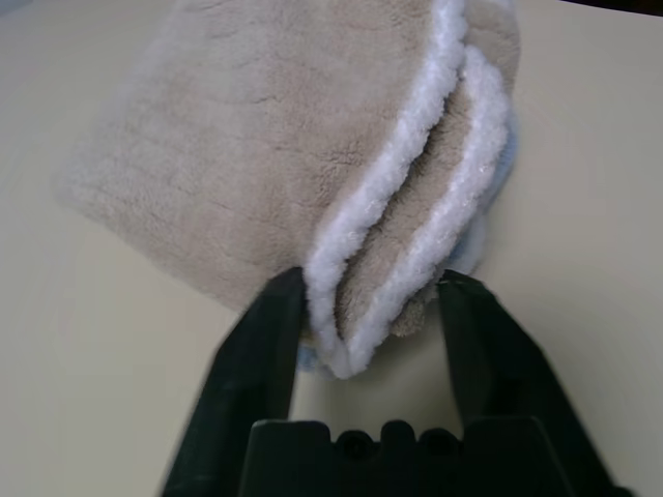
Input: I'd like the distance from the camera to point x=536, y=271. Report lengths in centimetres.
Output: The depth is 19.8 centimeters.
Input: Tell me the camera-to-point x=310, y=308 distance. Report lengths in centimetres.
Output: It's about 13.1 centimeters away.
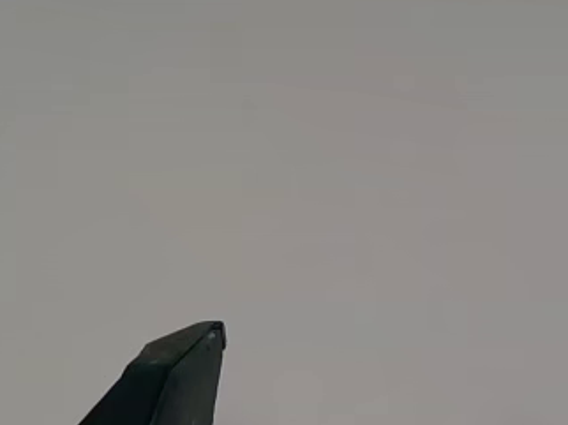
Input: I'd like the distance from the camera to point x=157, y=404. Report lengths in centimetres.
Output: The depth is 8.9 centimeters.
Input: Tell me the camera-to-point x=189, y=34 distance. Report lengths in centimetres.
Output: It's about 38.1 centimeters away.
